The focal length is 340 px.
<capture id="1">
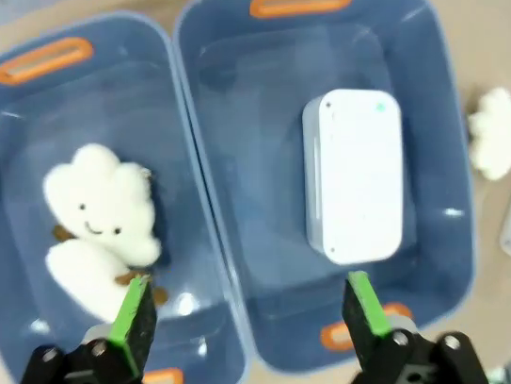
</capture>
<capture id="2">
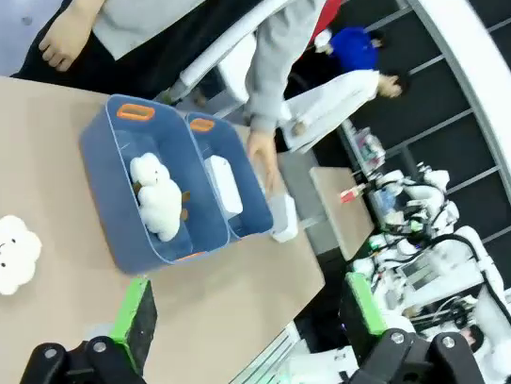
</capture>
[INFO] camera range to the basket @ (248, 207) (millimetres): 807
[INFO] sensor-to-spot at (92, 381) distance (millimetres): 87
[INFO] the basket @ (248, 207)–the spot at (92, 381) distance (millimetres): 721
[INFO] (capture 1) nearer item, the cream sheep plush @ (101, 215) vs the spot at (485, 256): cream sheep plush @ (101, 215)
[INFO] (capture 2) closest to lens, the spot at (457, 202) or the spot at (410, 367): spot at (410, 367)
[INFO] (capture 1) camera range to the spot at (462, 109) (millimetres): 330
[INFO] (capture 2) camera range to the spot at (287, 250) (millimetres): 996
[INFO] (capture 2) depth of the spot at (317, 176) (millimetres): 1994
